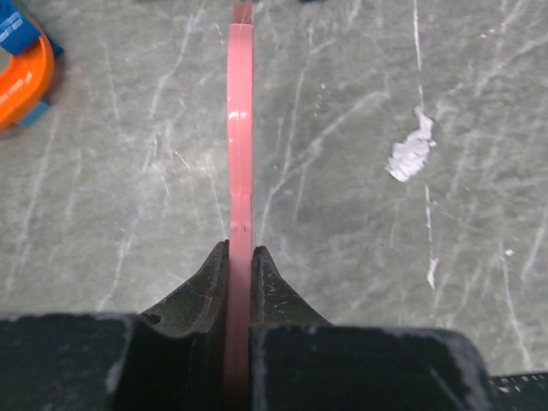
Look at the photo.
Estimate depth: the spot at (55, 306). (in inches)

Its depth is about 14.7 inches.

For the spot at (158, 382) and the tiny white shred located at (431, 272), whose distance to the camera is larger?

The tiny white shred located at (431, 272) is further.

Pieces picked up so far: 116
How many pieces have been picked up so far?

116 pieces have been picked up so far.

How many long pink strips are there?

There is one long pink strip.

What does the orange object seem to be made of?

It seems to be made of plastic.

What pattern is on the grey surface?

Pale, marble-like veins

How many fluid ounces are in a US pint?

There are 16 US fluid ounces in a US pint.

